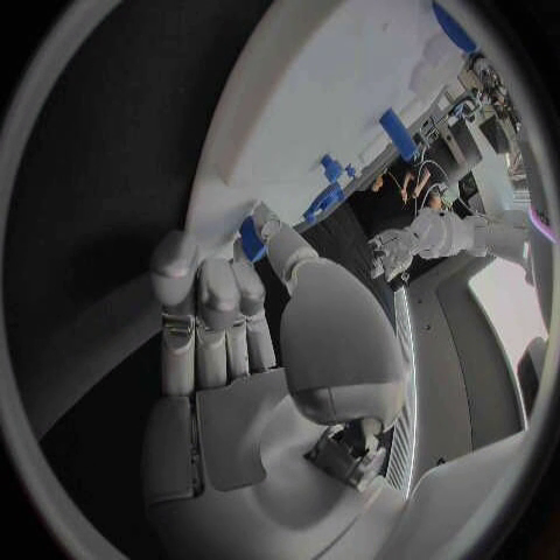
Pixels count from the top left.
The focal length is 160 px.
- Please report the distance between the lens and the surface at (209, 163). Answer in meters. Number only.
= 0.061
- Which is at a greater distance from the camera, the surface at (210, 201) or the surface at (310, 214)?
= surface at (310, 214)
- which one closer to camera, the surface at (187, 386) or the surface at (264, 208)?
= surface at (187, 386)
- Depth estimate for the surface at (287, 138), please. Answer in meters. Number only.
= 0.057
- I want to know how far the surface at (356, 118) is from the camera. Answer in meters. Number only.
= 0.073
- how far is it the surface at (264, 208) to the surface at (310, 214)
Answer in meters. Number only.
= 0.170
